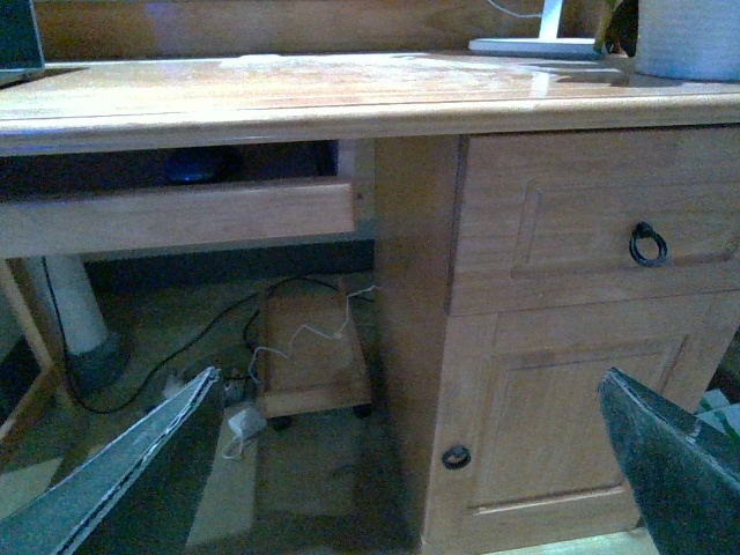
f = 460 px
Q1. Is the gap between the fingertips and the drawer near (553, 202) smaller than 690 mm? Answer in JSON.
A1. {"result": true}

